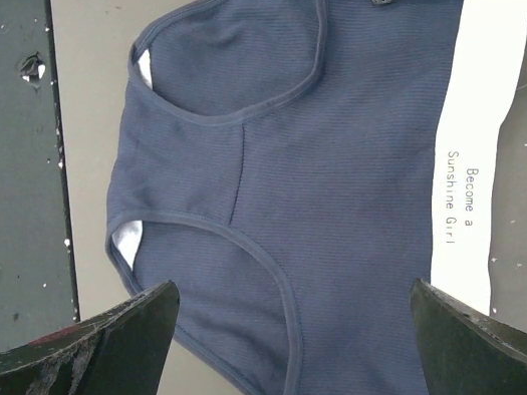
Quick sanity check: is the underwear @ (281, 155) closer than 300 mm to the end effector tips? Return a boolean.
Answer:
true
